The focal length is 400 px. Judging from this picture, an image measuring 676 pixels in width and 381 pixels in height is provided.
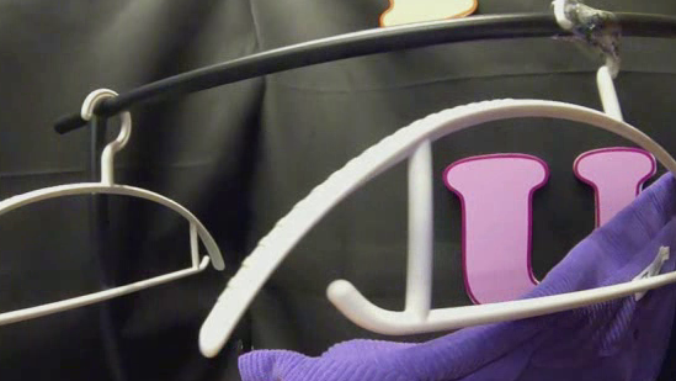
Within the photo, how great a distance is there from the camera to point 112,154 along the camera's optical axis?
0.28m

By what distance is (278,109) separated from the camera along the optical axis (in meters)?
0.64

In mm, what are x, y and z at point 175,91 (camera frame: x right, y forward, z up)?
(-114, 256, 81)

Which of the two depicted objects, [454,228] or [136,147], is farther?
[454,228]

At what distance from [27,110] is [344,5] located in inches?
21.60

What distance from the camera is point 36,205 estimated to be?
317mm

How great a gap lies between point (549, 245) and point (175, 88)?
0.52 m

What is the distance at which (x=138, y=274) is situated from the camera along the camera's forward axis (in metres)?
0.43

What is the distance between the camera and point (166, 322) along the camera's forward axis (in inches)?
17.79

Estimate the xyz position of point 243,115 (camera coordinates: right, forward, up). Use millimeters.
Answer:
(-153, 619, 141)

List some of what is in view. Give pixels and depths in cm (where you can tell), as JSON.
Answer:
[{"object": "white hanger", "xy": [420, 139]}, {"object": "black rail", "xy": [371, 43], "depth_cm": 21.7}, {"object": "purple ribbed garment", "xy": [568, 374]}]

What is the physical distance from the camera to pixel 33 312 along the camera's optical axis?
0.610 feet

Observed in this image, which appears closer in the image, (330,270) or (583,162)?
(583,162)

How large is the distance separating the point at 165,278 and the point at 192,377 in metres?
0.24

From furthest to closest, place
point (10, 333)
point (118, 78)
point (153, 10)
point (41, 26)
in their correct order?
point (153, 10) > point (118, 78) > point (41, 26) > point (10, 333)

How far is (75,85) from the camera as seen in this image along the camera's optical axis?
1.228 feet

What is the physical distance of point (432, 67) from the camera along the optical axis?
0.56 m

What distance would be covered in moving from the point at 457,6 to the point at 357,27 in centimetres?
17.7
